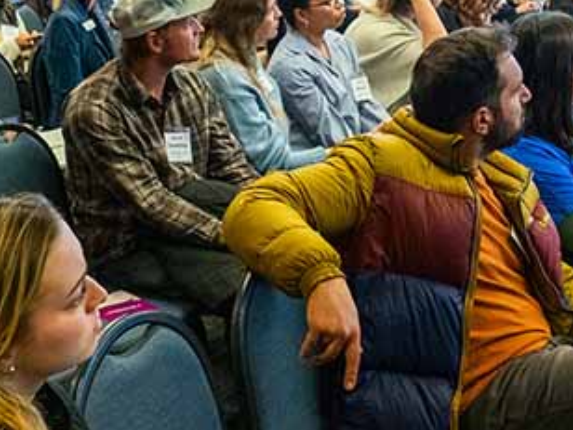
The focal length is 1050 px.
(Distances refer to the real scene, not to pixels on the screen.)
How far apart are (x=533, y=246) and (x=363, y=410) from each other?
49 cm

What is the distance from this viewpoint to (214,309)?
268cm

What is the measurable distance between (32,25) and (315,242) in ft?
14.2

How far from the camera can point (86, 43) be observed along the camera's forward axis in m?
4.16

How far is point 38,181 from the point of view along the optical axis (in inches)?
107

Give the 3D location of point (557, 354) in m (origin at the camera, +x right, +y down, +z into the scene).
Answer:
(0.49, 0.26, 2.00)

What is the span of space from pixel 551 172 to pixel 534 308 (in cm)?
39

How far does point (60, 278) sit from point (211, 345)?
2204 millimetres

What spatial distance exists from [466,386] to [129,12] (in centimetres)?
134

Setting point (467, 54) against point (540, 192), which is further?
point (540, 192)

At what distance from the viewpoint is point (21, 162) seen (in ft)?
8.76

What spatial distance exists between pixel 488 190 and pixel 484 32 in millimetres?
302

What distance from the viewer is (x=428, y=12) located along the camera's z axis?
411 cm

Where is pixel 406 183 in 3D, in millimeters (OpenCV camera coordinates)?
(212, -57, 1906)

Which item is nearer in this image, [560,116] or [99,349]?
[99,349]

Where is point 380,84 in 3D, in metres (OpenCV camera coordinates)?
(0.38, -0.53, 4.31)

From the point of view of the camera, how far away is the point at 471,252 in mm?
1922

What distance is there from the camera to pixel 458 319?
6.18ft

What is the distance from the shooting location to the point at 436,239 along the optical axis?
1.89m

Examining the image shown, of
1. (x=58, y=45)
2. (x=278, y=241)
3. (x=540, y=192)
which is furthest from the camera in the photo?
(x=58, y=45)

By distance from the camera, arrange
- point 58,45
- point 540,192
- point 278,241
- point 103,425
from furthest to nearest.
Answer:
point 58,45 > point 540,192 > point 278,241 > point 103,425

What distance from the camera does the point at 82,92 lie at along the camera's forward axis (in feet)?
8.82

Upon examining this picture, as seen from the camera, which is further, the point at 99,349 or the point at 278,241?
the point at 278,241
